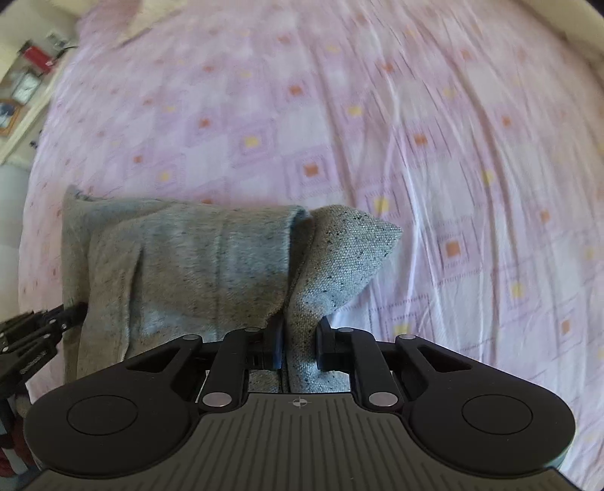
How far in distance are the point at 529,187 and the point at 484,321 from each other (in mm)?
120

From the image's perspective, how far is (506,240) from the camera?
7.03 inches

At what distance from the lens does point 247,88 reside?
0.256m

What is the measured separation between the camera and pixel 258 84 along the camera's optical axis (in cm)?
25.4

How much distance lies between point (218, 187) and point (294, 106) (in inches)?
3.91

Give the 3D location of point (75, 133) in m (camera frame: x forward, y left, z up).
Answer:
(0.340, 0.389, 0.204)

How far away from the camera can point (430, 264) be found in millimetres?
186

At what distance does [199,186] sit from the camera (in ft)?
0.778

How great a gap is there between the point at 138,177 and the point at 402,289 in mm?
274

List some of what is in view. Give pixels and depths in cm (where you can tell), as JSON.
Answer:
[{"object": "pants", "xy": [211, 264]}, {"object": "sheet", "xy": [415, 132], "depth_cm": 20.8}]

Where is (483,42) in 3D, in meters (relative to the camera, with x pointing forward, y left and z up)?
(0.212, -0.206, 0.242)

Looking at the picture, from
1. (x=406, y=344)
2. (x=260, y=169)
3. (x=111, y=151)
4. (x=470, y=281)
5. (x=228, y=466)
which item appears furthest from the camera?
(x=111, y=151)

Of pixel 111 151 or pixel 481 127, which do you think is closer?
pixel 481 127

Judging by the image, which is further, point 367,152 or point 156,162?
point 156,162

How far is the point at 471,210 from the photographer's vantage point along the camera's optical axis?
18.7 centimetres

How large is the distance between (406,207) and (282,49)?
22.5cm

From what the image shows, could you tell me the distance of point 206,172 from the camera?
24.0 centimetres

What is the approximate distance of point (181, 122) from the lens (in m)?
0.267
